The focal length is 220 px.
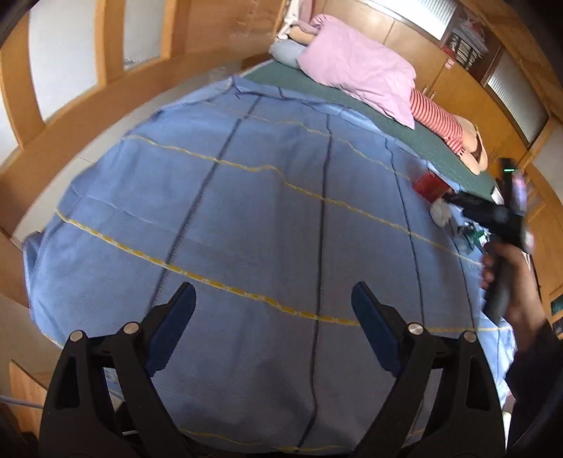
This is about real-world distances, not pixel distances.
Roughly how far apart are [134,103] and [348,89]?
25.87 inches

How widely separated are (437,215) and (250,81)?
0.508 metres

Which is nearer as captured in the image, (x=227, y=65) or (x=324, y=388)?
(x=324, y=388)

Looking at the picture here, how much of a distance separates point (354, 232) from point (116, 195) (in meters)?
0.305

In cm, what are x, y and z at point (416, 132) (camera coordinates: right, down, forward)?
(57.1, -37.5, 66.0)

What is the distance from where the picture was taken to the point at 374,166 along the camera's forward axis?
0.378m

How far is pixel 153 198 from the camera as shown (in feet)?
0.722

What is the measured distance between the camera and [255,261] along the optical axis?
0.701 feet

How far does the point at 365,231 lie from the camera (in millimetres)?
277

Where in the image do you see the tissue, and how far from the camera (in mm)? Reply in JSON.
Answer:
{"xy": [440, 211], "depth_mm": 328}

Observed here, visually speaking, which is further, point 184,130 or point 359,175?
point 359,175

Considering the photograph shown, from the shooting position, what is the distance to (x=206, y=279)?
191 millimetres

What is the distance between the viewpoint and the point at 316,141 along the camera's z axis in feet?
1.190

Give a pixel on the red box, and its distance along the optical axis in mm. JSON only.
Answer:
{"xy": [429, 185], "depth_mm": 356}

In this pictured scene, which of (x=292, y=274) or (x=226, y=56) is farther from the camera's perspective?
(x=226, y=56)

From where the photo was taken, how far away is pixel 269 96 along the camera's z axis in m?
0.431

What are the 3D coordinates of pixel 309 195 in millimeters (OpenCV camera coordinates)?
(48, -42, 284)

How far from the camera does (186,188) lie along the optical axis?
24.0 centimetres

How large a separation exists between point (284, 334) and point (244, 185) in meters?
0.178
